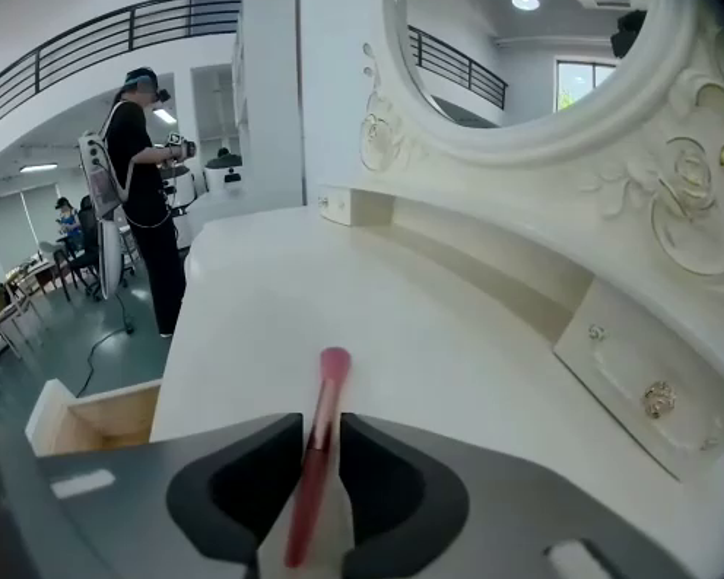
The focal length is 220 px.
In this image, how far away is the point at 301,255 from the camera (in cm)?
32.0

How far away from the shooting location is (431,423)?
0.12m

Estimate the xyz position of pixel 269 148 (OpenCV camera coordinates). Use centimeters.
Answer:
(-42.8, -71.2, 94.2)

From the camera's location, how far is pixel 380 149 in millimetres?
454

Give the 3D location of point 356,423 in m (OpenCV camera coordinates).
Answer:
(-0.001, 0.060, 0.088)

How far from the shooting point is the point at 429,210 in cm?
39.7

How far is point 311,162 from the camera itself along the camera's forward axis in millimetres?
965

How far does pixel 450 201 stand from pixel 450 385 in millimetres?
201

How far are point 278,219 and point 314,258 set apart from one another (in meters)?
0.29

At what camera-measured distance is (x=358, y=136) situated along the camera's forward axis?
52.5cm

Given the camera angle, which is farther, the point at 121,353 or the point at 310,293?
the point at 121,353

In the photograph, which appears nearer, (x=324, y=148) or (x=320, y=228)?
(x=320, y=228)

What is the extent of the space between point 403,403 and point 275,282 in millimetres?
198

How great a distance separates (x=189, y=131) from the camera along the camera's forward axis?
190.0 centimetres

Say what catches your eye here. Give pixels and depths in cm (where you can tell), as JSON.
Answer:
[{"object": "thin pink stick", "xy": [327, 394]}, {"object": "white dressing table", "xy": [456, 359], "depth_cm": 16.1}]

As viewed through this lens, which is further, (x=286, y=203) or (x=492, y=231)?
(x=286, y=203)

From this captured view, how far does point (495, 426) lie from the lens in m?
0.11

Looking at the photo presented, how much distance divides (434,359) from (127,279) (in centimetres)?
306.6
